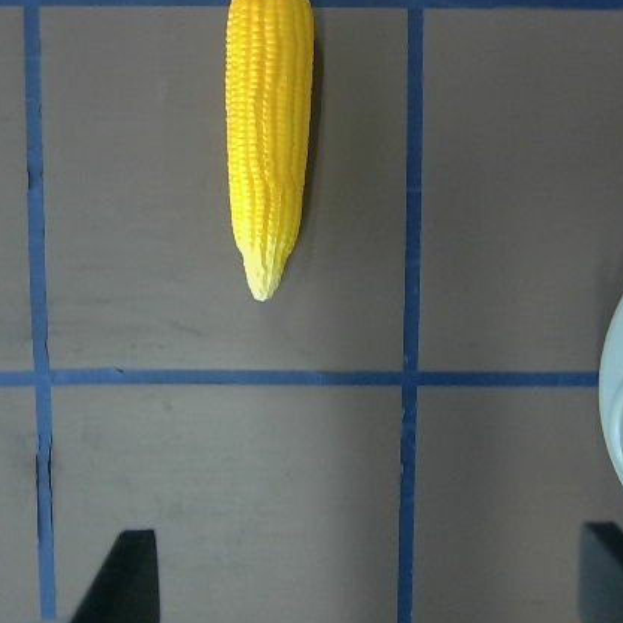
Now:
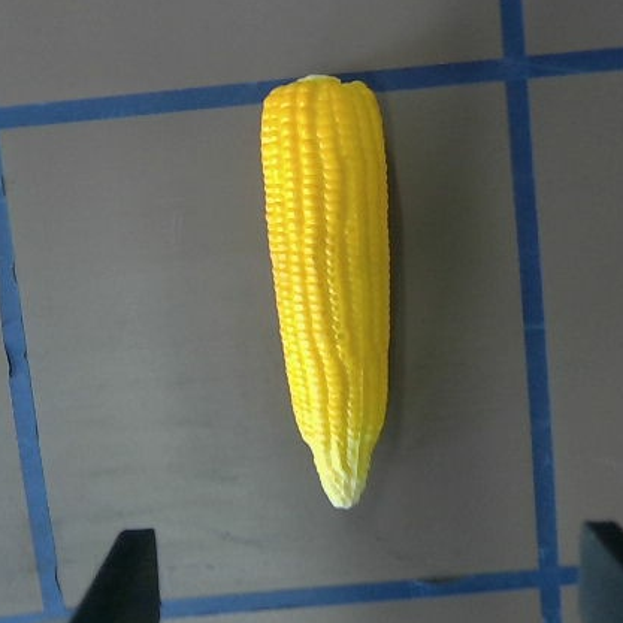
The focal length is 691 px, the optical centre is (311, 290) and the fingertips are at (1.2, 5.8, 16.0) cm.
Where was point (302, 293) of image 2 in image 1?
[244, 131]
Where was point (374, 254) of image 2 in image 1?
[297, 110]
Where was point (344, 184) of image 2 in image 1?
[280, 56]
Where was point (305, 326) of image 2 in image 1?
[244, 155]
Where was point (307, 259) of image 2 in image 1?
[249, 106]
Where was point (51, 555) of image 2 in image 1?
[44, 327]
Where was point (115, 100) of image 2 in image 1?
out of view
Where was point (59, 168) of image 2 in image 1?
[81, 38]
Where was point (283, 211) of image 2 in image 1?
[236, 73]
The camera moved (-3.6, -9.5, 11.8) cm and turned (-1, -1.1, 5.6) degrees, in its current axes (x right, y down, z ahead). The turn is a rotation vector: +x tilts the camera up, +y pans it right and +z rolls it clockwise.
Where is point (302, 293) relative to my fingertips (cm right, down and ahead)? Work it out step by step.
Same point in image 1: (244, 131)
Lens distortion: small
Without the rotation = (244, 131) rotated by (1, 1.1, -5.6) degrees = (241, 125)
Parallax in y = 125 - 293 = -168 px
Pixels from centre = 125 - 290 = -165 px
Depth = (focal length × move down - pixels from centre × move ahead) / parallax = (691 × (-9.5) - (-165) × 11.8) / (-168) = (-6564.5 - (-1947)) / (-168) = -4617.5 / (-168) = 27.5 cm
Right of the camera = (x - centre x) × depth / focal length = (302 - 311) × 27.5 / 691 = -0.4 cm
Down from the camera = (y - centre y) × depth / focal length = (293 - 290) × 27.5 / 691 = 0.1 cm
From the fingertips = (right, down, depth) - fingertips = (-0.4, 0.1, 27.5) - (1.2, 5.8, 16.0) = (-1.6, -5.7, 11.5) cm
If I closed now, would that point be between the fingertips? no
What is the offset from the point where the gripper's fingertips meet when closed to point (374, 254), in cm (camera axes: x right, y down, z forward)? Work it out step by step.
Same point in image 1: (297, 110)
Lens distortion: small
Without the rotation = (297, 110) rotated by (1, 1.1, -5.6) degrees = (292, 99)
Parallax in y = 99 - 254 = -155 px
Pixels from centre = 99 - 290 = -191 px
Depth = (focal length × move down - pixels from centre × move ahead) / parallax = (691 × (-9.5) - (-191) × 11.8) / (-155) = (-6564.5 - (-2253.8)) / (-155) = -4310.7 / (-155) = 27.8 cm
Right of the camera = (x - centre x) × depth / focal length = (374 - 311) × 27.8 / 691 = 2.5 cm
Down from the camera = (y - centre y) × depth / focal length = (254 - 290) × 27.8 / 691 = -1.4 cm
From the fingertips = (right, down, depth) - fingertips = (2.5, -1.4, 27.8) - (1.2, 5.8, 16.0) = (1.3, -7.2, 11.8) cm
If I closed now, would that point be between the fingertips? no
